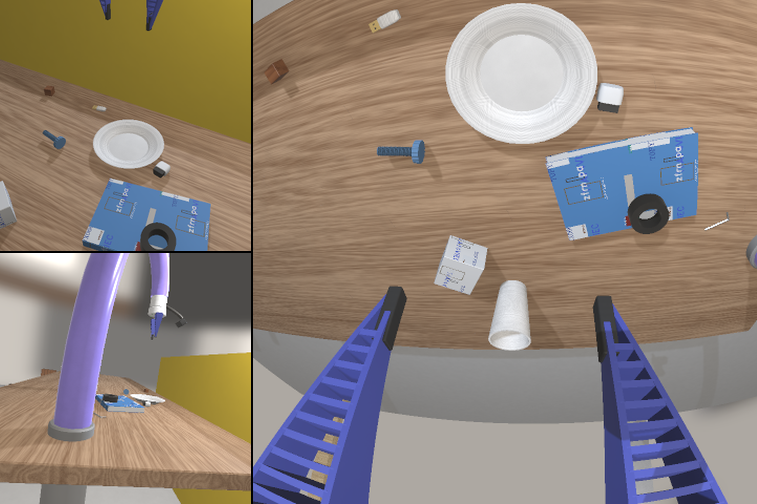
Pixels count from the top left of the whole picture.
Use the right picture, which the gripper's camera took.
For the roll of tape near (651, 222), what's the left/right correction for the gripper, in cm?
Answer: Right 17.3 centimetres.
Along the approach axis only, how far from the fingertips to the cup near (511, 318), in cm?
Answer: 19.1 centimetres.
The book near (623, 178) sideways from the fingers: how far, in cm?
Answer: Right 12.3 centimetres.
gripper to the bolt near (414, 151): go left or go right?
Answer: Left.
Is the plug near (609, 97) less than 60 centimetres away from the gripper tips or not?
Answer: Yep.
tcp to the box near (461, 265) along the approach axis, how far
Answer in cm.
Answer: 23.0 centimetres.
